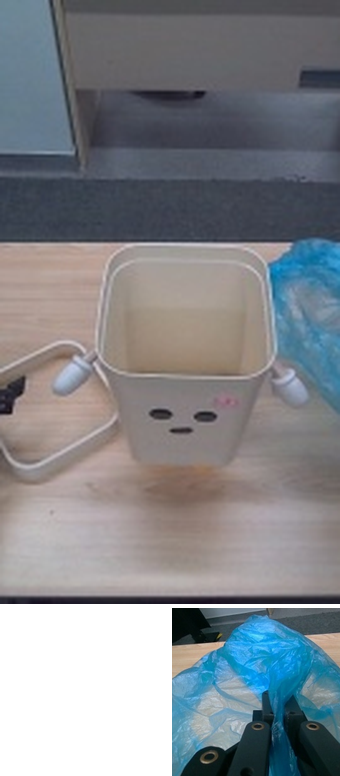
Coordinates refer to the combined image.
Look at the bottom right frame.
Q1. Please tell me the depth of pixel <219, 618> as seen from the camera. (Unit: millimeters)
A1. The camera is 1745 mm from pixel <219, 618>.

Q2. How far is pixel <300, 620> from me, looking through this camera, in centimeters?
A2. 131.0 cm from the camera.

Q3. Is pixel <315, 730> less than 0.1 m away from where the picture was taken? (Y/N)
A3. Y.

